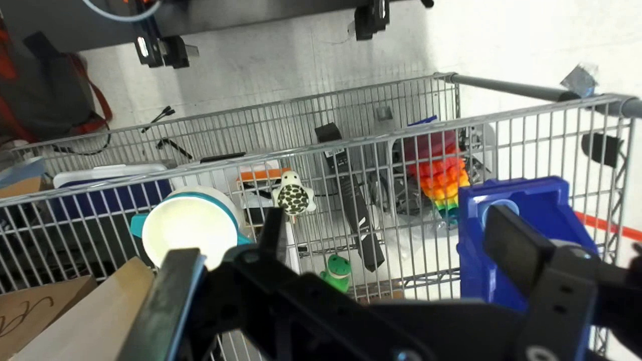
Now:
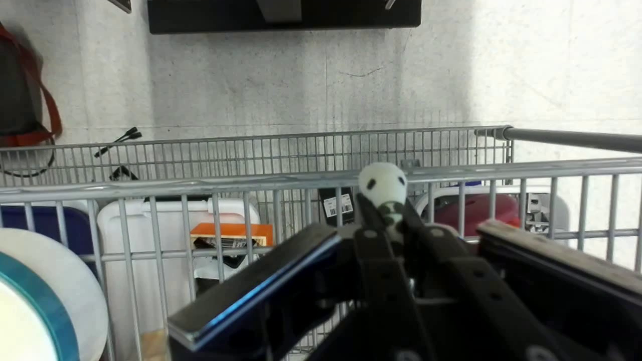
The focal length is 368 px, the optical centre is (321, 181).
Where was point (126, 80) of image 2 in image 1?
[155, 70]
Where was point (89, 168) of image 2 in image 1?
[139, 144]
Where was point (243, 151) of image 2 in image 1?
[257, 116]
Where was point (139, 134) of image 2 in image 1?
[173, 111]
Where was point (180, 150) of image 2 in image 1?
[205, 122]
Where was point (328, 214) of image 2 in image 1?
[327, 155]
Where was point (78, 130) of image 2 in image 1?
[125, 113]
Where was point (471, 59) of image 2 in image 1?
[425, 18]
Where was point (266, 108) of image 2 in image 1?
[269, 78]
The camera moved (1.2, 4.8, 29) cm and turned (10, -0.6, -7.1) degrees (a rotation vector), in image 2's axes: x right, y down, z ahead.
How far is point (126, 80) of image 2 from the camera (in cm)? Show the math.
In image 1: (155, 70)
Lens distortion: small
Without the rotation = (155, 70) rotated by (-10, 0.6, 7.1) degrees = (177, 119)
Disparity in x = 177 − 126 = 51 px
Pixels from centre = 177 − 321 = -144 px
Depth = (focal length × move right − pixels from centre × move ahead) / disparity = (368 × 1.2 − (-144) × 29) / 51 = (441.6 − (-4176)) / 51 = 4617.6 / 51 = 90.5 cm
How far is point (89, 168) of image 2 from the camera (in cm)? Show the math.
In image 1: (139, 144)
Lens distortion: small
Without the rotation = (139, 144) rotated by (-10, 0.6, 7.1) degrees = (147, 187)
Disparity in x = 147 − 89 = 58 px
Pixels from centre = 147 − 321 = -174 px
Depth = (focal length × move right − pixels from centre × move ahead) / disparity = (368 × 1.2 − (-174) × 29) / 58 = (441.6 − (-5046)) / 58 = 5487.6 / 58 = 94.6 cm
